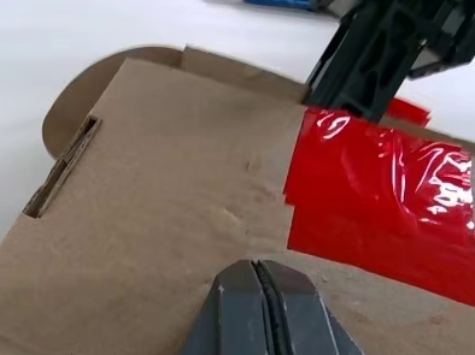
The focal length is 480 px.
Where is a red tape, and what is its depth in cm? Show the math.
Location: (381, 196)
Edges: (290, 172), (473, 228)
Size in the image = √((473 - 290)² + (228 - 172)²) = 191 px
Real size ≈ 4.8 cm
Distance = focal length × real size / size in the image = 480 × 4.8 / 191 = 12.1 cm
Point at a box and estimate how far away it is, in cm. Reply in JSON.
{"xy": [160, 193], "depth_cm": 11.4}
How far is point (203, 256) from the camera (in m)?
0.105
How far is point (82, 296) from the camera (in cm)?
9.6
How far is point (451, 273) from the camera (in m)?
0.110
